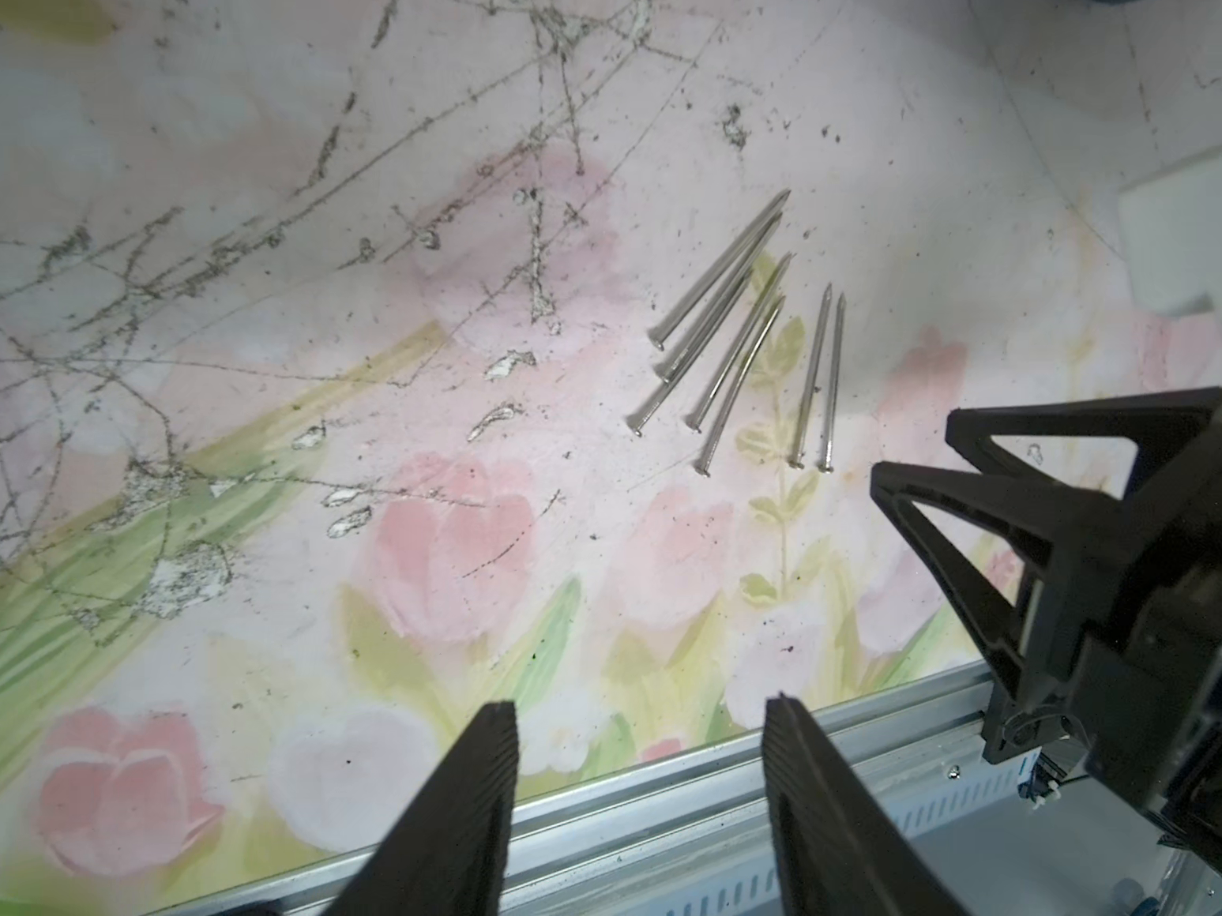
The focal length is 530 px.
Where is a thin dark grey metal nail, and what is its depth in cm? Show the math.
Pixel: (805, 405)
Edges: (794, 467), (825, 290)
Span in the image = sqrt((825 - 794)^2 + (467 - 290)^2) = 180 px
True span ≈ 7.4 cm
Depth = focal length * true span / span in the image = 530 * 7.4 / 180 = 21.8 cm
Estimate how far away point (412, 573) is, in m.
0.193
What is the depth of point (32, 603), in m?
0.155
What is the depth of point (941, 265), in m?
0.240
